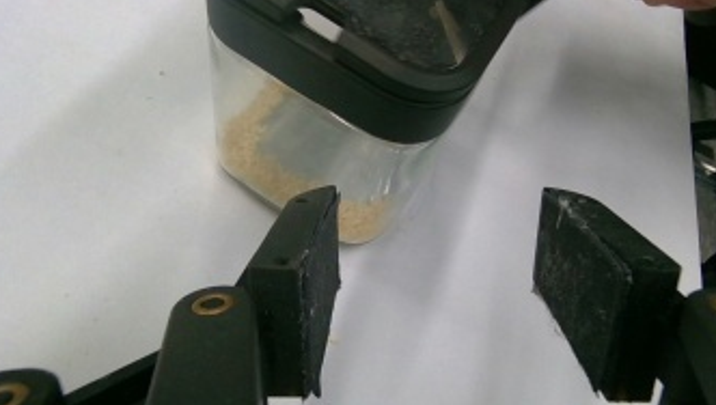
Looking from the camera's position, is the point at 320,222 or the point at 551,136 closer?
the point at 320,222

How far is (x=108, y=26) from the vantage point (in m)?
0.205

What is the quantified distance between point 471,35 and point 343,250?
0.294ft

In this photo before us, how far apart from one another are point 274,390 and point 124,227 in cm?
11.2

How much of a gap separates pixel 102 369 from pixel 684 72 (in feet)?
1.128

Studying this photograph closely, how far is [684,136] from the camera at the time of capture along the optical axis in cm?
25.4

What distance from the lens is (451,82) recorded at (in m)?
0.112

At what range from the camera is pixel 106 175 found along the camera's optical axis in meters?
0.172

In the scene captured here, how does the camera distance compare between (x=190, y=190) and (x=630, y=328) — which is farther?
(x=190, y=190)

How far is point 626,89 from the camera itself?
26.3 centimetres

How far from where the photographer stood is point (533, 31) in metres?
0.270

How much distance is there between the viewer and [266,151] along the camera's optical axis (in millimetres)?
159

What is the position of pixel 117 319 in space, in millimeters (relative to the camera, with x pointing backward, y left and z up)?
(-149, 74, -37)

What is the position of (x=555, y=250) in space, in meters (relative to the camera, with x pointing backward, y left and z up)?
(-0.091, -0.040, -0.010)

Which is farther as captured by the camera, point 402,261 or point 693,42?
point 693,42

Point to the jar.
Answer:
[335, 121]

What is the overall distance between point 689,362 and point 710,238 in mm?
1359

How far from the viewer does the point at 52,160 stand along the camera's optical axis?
171 millimetres
